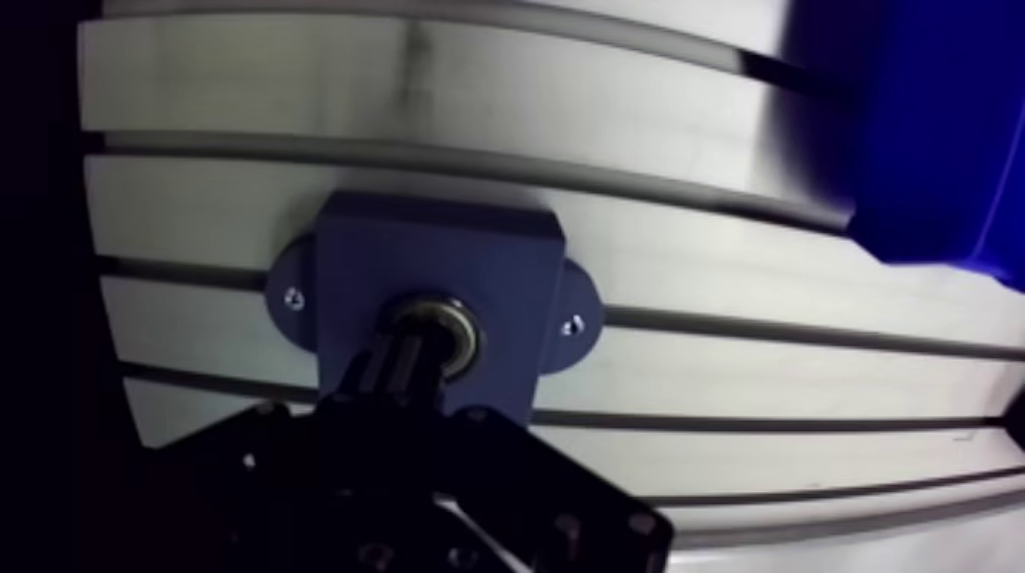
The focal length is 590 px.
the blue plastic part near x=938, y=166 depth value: 14.0 cm
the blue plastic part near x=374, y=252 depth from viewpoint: 17.1 cm
